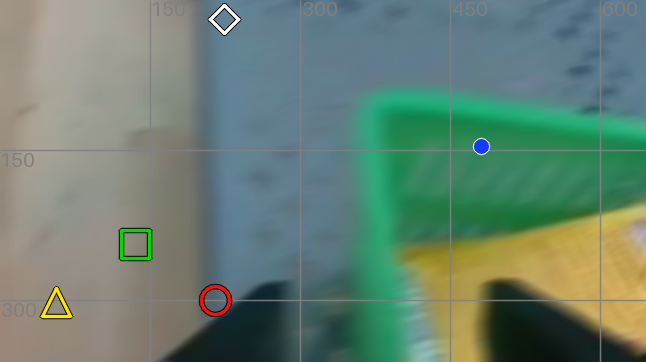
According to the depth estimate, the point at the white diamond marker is 20.9 cm from the camera.
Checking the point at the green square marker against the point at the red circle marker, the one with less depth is the point at the red circle marker.
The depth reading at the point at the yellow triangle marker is 29.1 cm.
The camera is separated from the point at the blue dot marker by 15.5 cm.
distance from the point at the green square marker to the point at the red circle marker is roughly 15.4 cm
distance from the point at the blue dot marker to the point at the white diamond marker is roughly 9.1 cm
